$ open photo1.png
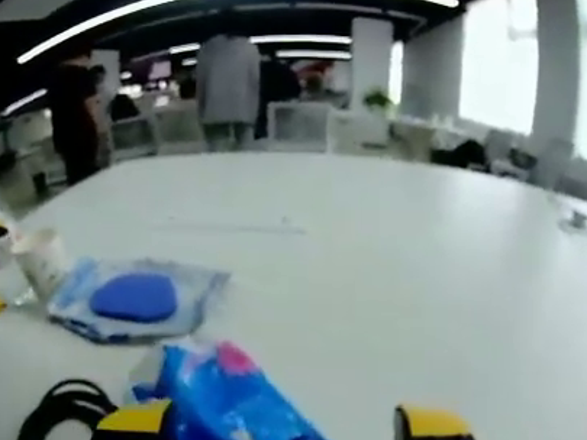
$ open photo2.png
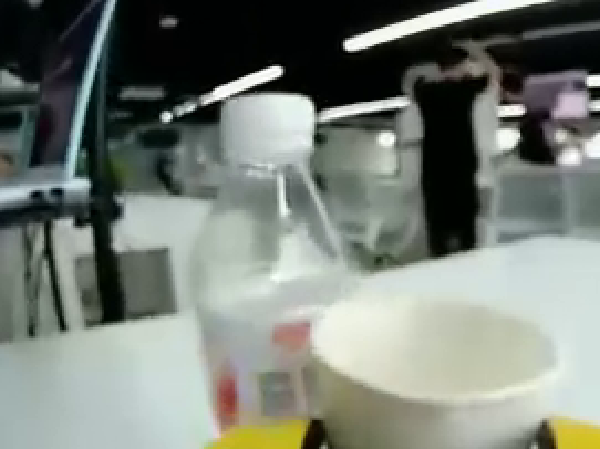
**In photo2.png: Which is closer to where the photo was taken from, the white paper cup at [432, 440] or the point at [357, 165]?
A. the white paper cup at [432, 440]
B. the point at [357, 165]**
A

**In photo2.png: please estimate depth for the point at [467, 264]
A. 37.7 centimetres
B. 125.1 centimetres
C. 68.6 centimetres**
C

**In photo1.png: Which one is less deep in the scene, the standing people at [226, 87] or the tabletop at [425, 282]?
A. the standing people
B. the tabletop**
B

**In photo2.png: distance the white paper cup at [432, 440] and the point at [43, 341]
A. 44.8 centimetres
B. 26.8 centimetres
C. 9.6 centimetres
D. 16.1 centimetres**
A

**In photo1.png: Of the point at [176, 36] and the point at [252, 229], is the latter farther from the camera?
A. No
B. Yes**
A

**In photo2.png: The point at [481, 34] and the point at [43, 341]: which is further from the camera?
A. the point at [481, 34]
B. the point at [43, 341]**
A

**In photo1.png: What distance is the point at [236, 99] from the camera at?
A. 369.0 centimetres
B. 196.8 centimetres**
B

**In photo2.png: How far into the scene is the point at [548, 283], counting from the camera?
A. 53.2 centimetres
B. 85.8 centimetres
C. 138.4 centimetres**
A

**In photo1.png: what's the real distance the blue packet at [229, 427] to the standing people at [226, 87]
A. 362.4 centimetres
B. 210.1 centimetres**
B

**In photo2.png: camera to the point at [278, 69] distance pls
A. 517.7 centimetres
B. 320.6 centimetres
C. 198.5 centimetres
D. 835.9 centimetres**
A

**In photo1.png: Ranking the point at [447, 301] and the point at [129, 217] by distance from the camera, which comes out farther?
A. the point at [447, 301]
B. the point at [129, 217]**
B

